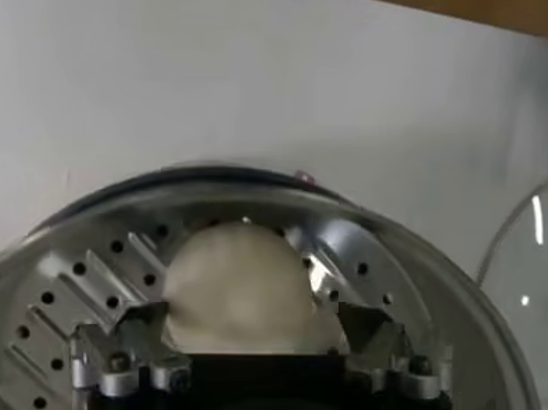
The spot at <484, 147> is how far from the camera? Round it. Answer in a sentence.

The spot at <484, 147> sits about 44 cm away.

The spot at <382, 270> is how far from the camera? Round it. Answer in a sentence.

The spot at <382, 270> sits about 26 cm away.

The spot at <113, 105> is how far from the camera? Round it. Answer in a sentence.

The spot at <113, 105> sits about 36 cm away.

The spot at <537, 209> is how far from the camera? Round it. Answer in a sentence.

The spot at <537, 209> sits about 46 cm away.

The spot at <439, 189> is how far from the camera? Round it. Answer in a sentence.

The spot at <439, 189> sits about 43 cm away.

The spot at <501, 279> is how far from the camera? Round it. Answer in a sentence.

The spot at <501, 279> sits about 45 cm away.

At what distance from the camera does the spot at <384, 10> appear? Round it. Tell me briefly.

Roughly 41 cm.

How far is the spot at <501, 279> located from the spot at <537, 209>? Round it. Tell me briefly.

roughly 7 cm

